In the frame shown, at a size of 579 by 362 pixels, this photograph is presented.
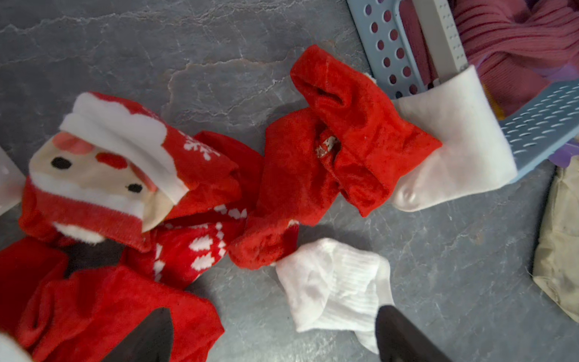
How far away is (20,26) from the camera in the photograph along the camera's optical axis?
143 millimetres

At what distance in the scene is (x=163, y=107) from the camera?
17.5 cm

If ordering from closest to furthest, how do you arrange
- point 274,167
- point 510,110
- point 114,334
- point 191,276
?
point 114,334, point 191,276, point 274,167, point 510,110

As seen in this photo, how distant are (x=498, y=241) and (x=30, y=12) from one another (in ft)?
1.541

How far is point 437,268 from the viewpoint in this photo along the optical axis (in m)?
0.275

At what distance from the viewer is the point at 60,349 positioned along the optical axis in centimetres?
12.2

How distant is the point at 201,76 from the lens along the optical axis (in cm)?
18.6

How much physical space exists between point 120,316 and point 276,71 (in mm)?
193

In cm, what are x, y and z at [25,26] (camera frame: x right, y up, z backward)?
(-16.7, 9.1, -14.4)

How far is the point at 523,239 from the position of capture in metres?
0.335

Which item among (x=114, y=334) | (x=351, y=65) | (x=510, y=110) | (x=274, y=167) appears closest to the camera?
(x=114, y=334)

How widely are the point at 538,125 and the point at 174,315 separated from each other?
34.7 centimetres

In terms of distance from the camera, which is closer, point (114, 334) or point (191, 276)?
point (114, 334)

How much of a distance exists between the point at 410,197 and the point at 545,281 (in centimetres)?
25.1

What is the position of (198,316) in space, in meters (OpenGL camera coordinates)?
(-0.061, -0.083, -0.162)

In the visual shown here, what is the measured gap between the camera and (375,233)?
0.246 m

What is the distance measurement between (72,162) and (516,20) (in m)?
0.320

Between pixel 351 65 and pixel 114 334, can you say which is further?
pixel 351 65

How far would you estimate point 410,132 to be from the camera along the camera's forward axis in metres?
0.185

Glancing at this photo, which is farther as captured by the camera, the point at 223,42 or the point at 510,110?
the point at 510,110

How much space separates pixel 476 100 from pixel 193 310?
22.2cm

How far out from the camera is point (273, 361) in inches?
7.95

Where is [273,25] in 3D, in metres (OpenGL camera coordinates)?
(-0.014, 0.123, -0.211)
